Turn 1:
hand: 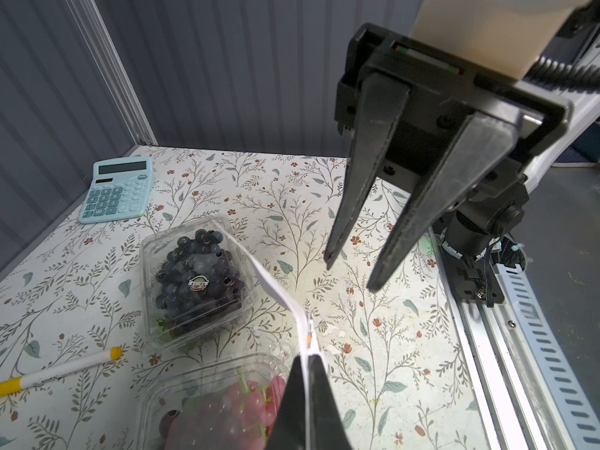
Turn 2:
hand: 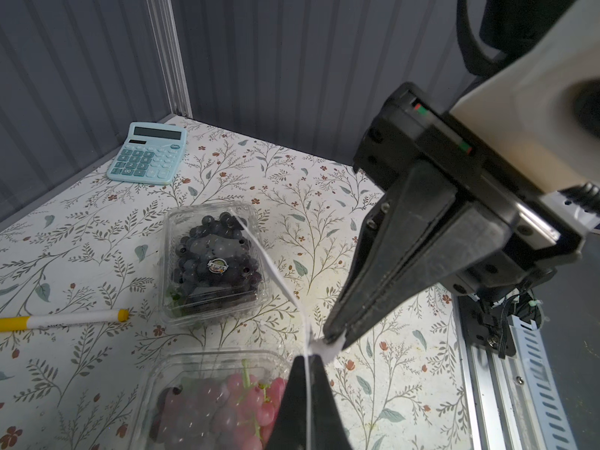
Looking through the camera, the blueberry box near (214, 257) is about thirty-four centimetres away.
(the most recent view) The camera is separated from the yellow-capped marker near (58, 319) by thirty-one centimetres.
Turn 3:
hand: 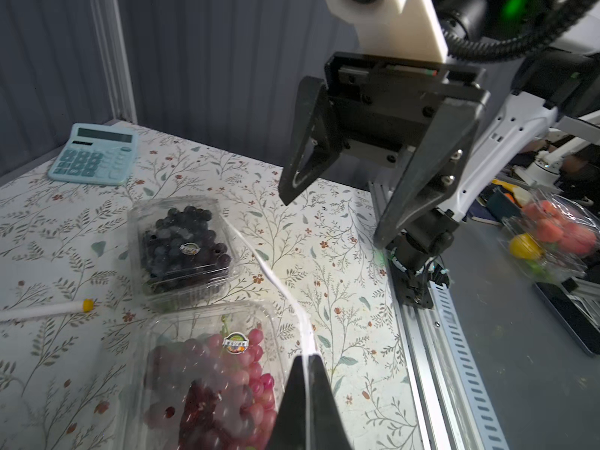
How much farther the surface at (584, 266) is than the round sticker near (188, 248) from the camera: twenty-three centimetres.
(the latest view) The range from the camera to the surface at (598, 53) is thirty centimetres.
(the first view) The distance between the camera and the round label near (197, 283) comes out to thirty-two centimetres.
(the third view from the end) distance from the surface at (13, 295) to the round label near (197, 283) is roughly thirty-two centimetres
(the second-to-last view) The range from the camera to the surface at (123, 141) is sixty-one centimetres.
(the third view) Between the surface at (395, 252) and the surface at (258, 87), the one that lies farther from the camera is the surface at (258, 87).
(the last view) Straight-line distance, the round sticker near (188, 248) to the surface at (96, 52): fifty-nine centimetres.
